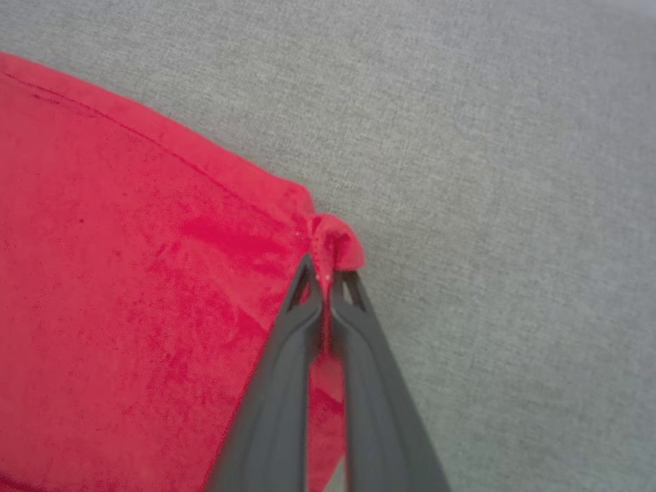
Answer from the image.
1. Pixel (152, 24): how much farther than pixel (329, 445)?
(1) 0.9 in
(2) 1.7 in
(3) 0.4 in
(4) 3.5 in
2
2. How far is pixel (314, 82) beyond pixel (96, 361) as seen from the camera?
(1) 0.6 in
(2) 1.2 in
2
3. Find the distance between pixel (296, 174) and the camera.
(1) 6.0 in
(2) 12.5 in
1
